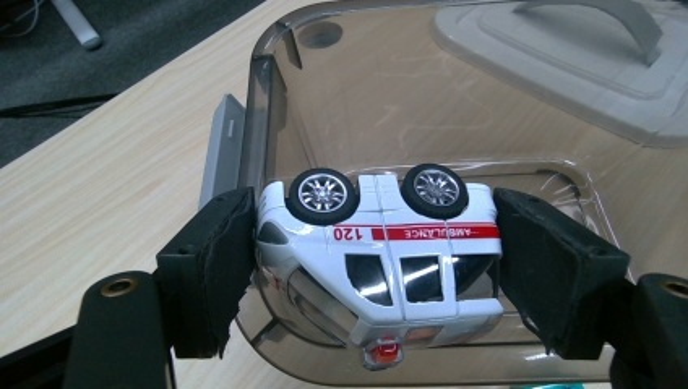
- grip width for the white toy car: 0.057 meters
